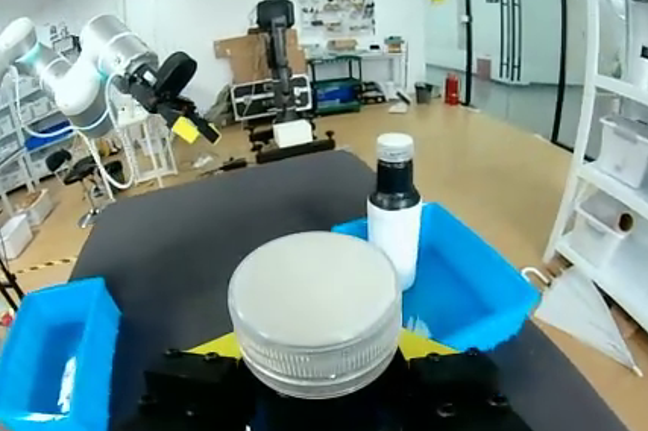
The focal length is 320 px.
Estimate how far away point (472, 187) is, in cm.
222.1
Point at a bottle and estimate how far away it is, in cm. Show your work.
Position in the image: (393, 201)
Edge pixels: (368, 212), (421, 212)
Size in pixels = 421 - 368 = 53 px
Actual size ≈ 5.9 cm
Distance = focal length · actual size / size in pixels = 320 · 5.9 / 53 = 35.6 cm
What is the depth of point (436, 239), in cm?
46.8
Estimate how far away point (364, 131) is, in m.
3.37
